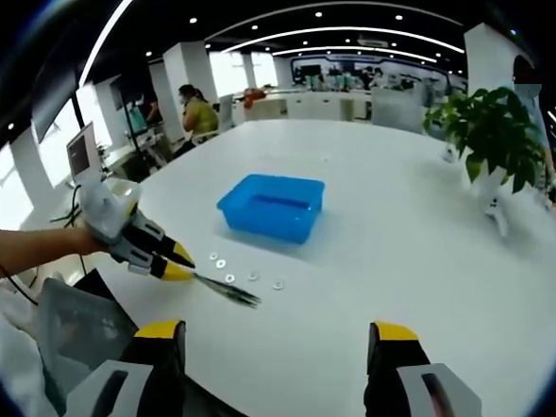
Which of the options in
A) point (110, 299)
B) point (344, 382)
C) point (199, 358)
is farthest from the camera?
point (110, 299)

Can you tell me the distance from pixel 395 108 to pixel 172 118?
4579 millimetres

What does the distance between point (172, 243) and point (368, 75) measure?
17.767 feet

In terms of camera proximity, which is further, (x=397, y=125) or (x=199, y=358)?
(x=397, y=125)

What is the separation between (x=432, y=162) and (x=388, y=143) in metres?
0.192

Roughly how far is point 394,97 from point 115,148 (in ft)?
15.505

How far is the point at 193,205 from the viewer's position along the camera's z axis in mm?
464

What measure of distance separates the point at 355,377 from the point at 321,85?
5.696 m

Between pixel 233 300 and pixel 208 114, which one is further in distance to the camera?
pixel 208 114

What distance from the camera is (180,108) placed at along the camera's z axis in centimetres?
380.2

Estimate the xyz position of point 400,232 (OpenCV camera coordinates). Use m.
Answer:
(0.219, 0.038, 0.307)

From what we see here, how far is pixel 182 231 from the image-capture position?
0.387 meters

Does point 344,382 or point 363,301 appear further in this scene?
point 363,301

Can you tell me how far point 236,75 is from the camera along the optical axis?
4638mm

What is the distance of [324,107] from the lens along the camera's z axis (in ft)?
7.940

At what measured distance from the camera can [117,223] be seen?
0.174 metres

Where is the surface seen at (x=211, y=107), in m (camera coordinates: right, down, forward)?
(-0.696, -1.106, 1.872)

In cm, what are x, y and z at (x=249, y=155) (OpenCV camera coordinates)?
(-9.8, -18.7, 67.6)

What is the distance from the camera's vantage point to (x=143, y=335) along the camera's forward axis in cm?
7.1

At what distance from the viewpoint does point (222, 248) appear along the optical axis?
333 millimetres

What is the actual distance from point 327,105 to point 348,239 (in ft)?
8.495

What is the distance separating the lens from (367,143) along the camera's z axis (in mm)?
663

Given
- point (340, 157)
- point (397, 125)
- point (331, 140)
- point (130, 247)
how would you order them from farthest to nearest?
point (397, 125) → point (331, 140) → point (340, 157) → point (130, 247)
